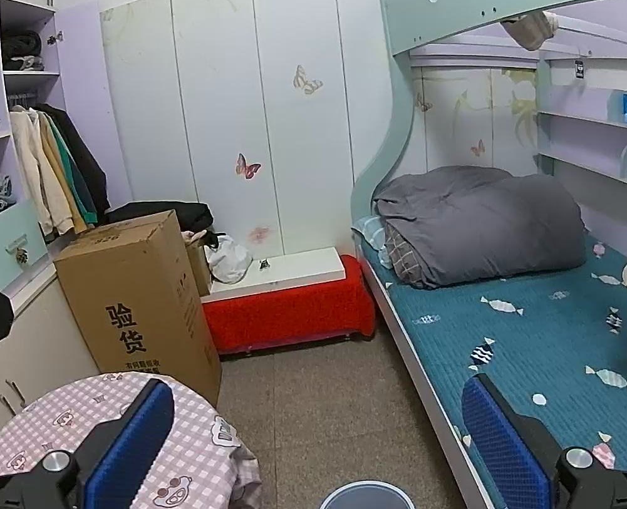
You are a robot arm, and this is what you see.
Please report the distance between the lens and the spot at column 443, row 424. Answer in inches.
Somewhere near 35.5 in.
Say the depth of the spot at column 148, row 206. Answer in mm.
It's roughly 1748 mm from the lens.
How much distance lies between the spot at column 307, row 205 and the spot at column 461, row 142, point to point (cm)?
Roughly 89.9 cm in a straight line.
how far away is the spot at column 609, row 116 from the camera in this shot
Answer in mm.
Roughly 1239 mm from the viewpoint.
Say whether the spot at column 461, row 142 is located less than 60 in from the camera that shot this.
no
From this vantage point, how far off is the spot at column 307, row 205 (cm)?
197.8 cm or so.
